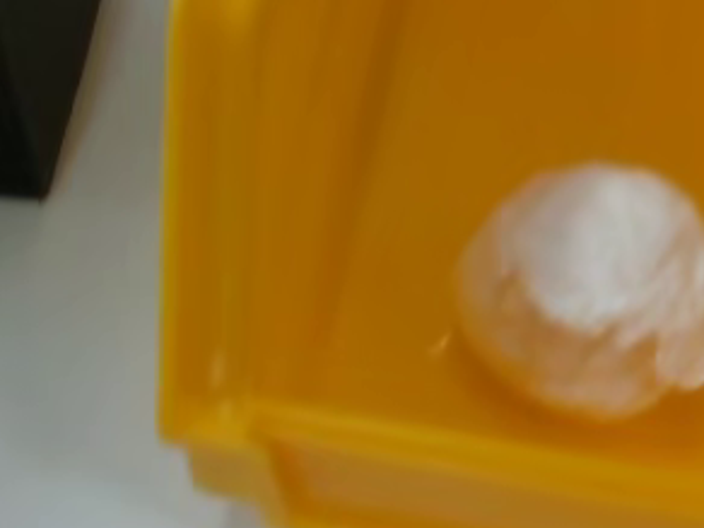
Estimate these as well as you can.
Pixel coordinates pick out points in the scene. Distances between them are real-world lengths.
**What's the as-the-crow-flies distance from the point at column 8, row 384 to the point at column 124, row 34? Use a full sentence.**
distance from the point at column 8, row 384 to the point at column 124, row 34 is roughly 3.8 inches

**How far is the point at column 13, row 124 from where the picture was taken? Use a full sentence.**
Relative to the camera, the point at column 13, row 124 sits at a depth of 11.6 inches.

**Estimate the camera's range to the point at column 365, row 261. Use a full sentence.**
From the lens, the point at column 365, row 261 is about 12.0 inches away.

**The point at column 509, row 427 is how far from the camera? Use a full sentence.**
The picture puts the point at column 509, row 427 at a depth of 11.2 inches.

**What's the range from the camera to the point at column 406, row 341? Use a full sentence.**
The camera sees the point at column 406, row 341 at a depth of 11.6 inches.

